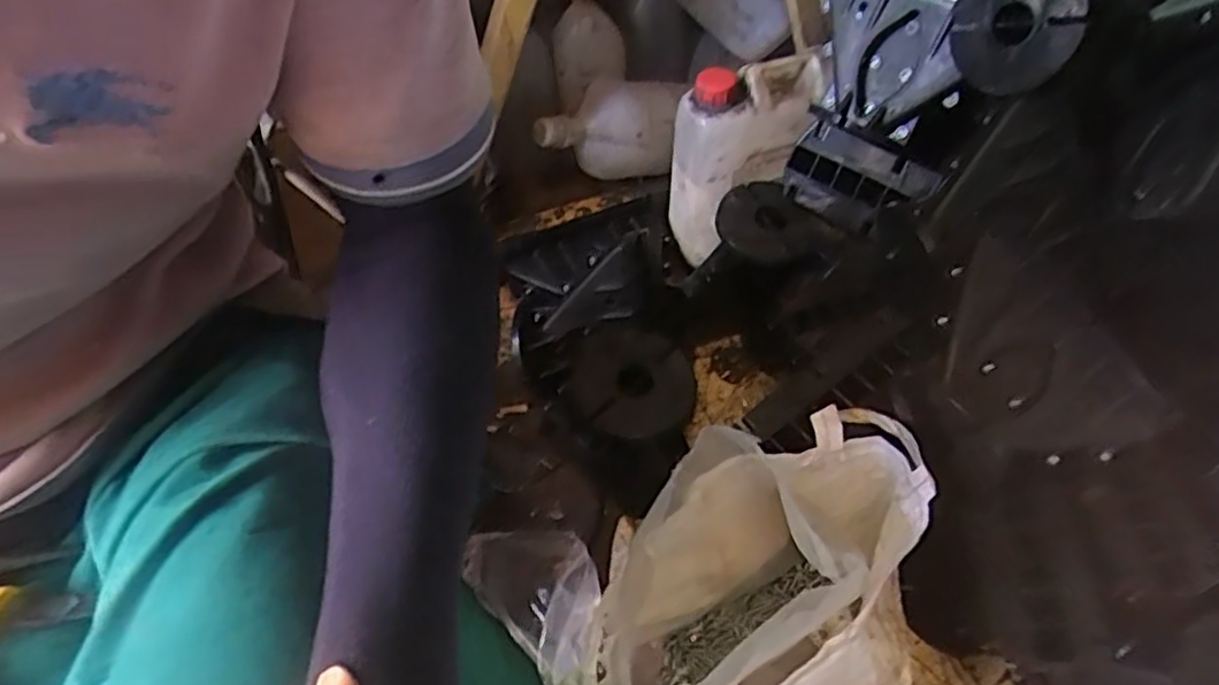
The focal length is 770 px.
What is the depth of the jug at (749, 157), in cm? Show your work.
Endpoints: (810, 52), (692, 267)
Real size ≈ 28.7 cm
Size in the image = √((810 - 692)² + (267 - 52)²) = 245 px
Distance from the camera = focal length × real size / size in the image = 770 × 28.7 / 245 = 90.2 cm
